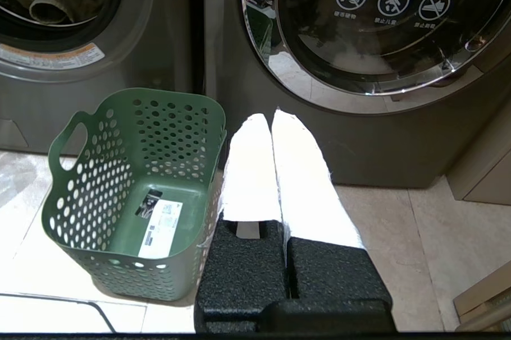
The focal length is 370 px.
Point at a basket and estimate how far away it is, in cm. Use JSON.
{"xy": [137, 189], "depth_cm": 97.3}
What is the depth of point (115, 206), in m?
0.89
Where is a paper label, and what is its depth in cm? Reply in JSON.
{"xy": [160, 227], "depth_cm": 91.6}
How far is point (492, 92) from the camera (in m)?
0.77
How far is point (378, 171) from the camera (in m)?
0.98
